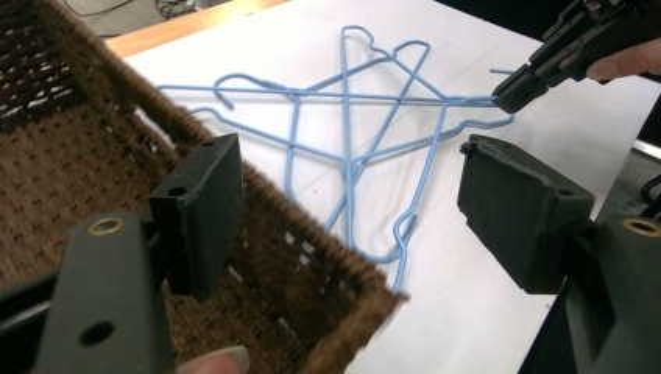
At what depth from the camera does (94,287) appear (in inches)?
2.22

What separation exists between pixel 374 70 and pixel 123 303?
0.415m

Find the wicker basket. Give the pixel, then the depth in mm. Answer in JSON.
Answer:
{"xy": [94, 164], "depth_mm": 291}

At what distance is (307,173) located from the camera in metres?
0.307

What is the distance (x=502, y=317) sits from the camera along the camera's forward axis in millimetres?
235

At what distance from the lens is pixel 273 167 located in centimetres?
30.8

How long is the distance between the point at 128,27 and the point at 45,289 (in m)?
2.166

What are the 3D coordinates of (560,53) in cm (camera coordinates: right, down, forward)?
(19.0, -11.0, 27.7)

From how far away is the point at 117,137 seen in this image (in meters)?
0.314

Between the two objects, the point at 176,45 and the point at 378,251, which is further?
the point at 176,45

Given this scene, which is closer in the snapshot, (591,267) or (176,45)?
(591,267)

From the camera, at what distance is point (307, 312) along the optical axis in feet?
0.572

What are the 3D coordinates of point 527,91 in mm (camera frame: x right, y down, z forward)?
(174, -85, 297)

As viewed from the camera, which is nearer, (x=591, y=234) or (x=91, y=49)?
(x=591, y=234)

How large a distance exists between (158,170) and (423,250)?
0.209 m

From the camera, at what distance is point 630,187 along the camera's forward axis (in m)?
1.098

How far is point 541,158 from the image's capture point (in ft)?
1.116

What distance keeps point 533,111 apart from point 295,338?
36.3 centimetres
